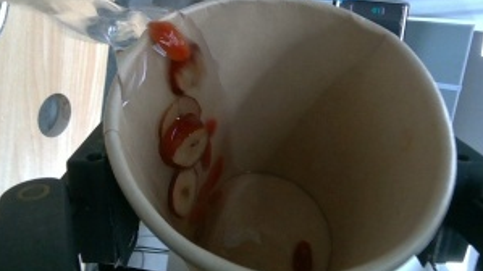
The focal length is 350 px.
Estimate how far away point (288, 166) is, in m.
0.160
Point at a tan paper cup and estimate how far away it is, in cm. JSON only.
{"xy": [335, 125], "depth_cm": 12.4}
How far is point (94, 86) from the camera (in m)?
0.449
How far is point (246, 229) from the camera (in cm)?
14.0
